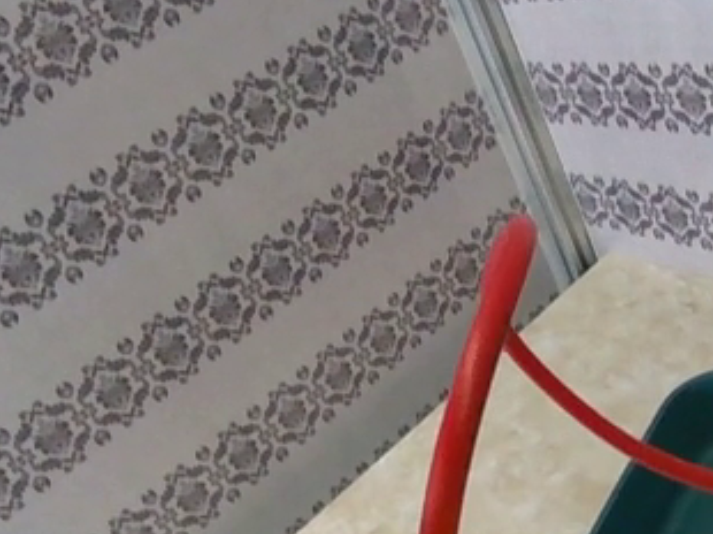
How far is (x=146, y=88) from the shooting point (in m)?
0.75

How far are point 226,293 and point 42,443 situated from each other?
0.647 feet

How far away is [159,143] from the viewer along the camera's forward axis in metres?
0.77

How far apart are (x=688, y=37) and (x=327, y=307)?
411mm

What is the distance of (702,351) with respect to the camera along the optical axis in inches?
31.61

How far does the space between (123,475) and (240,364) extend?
0.459ft

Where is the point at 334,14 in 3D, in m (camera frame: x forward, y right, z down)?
(0.828, -0.019, -0.231)

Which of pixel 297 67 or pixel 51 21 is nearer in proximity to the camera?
pixel 51 21

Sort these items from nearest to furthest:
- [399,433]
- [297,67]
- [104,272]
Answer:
1. [104,272]
2. [297,67]
3. [399,433]

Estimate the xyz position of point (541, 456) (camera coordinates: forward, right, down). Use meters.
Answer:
(0.788, 0.163, 0.166)

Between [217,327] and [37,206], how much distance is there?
19.3cm

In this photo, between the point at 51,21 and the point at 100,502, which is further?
the point at 100,502

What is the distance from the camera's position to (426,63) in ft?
2.92

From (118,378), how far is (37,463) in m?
0.09

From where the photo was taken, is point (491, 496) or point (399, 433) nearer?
point (491, 496)

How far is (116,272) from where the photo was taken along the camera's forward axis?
30.36 inches

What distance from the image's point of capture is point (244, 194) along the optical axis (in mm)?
819

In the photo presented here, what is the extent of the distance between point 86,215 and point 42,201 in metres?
0.04

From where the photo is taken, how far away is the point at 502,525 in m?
0.74

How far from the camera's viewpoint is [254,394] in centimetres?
86.4

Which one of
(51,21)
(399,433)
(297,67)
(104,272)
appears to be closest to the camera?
(51,21)

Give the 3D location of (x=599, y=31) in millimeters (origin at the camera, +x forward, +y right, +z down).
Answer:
(798, 219, -212)

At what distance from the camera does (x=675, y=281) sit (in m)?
0.90
